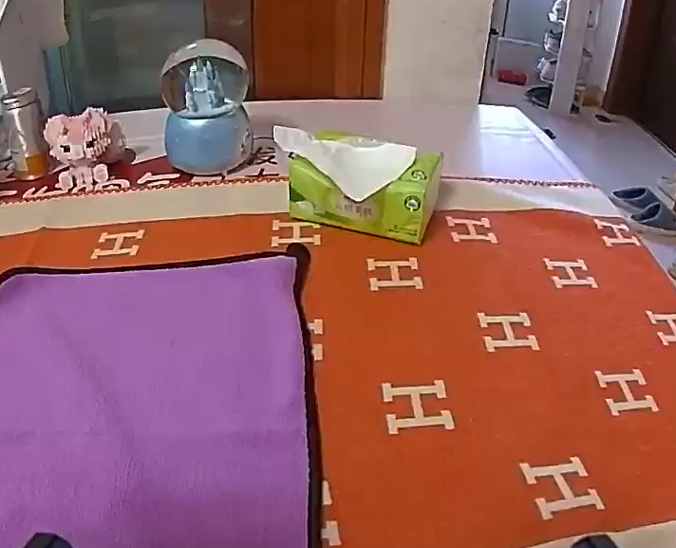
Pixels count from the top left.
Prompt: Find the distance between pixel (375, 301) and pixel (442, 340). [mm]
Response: 68 mm.

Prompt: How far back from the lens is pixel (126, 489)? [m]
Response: 0.327 m.

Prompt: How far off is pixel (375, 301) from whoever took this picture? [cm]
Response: 48.4 cm.

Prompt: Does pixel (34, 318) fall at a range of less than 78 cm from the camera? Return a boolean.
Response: True

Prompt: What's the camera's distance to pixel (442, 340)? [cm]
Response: 44.9 cm.

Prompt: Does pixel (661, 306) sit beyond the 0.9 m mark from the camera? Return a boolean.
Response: False

